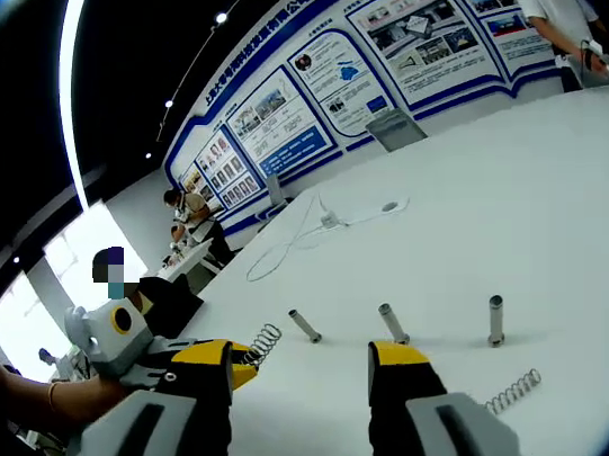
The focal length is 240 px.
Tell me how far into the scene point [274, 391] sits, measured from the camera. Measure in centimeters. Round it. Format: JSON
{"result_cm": 25}

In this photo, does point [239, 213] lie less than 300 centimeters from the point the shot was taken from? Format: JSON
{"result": false}

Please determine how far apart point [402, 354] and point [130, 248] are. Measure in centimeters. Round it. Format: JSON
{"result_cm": 486}

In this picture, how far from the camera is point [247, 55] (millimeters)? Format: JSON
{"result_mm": 2112}

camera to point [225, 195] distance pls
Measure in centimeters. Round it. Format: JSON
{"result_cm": 376}

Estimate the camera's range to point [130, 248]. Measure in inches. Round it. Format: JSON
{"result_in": 141}

